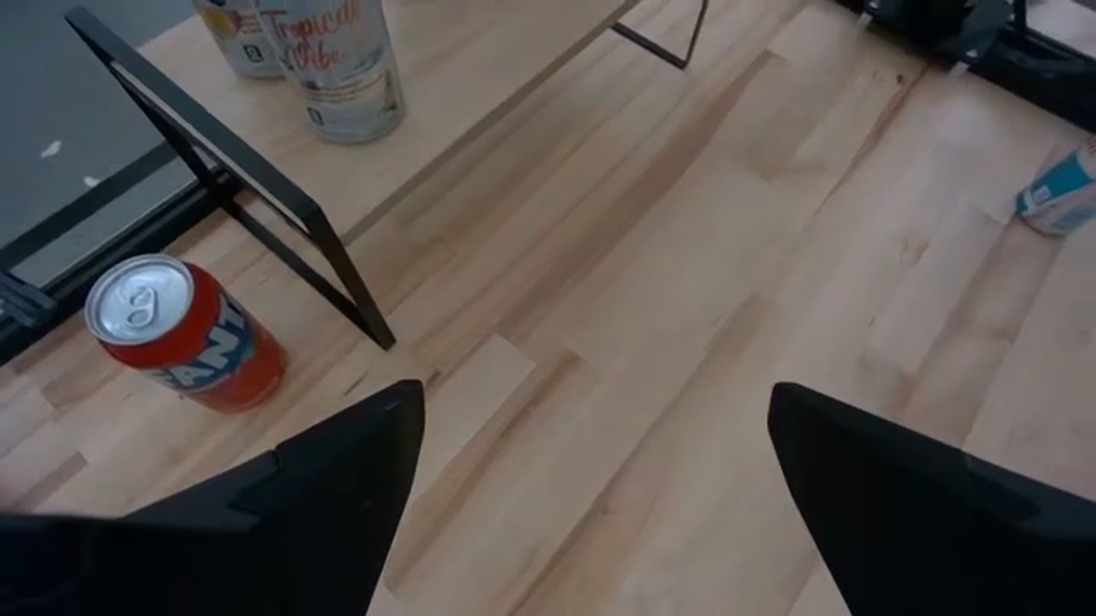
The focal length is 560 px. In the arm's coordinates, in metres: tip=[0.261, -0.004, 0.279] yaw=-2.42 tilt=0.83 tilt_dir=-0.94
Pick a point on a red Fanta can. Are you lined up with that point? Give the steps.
Red Fanta can: at (180, 331)
Where the gripper would land, going straight down: (527, 543)
Error right in the image ≈ -0.192 m
Error up in the image ≈ 0.093 m
Image right, in the arm's axes = (cos(yaw), sin(yaw)) = (cos(-2.42), sin(-2.42)) = (-0.751, -0.661)
Image up, in the arm's axes = (-sin(yaw), cos(yaw)) = (0.661, -0.751)
Move = error right × image right + error up × image up = -0.192 × (-0.751, -0.661) + 0.093 × (0.661, -0.751) = (0.206, 0.057) m
New position = tip + move = (0.261, -0.004) + (0.206, 0.057) = (0.467, 0.053) m
Distance to move = √(0.206² + 0.057²) = 0.214 m
Lined up (within 0.02 m)? 0.214 ≥ 0.02, so no
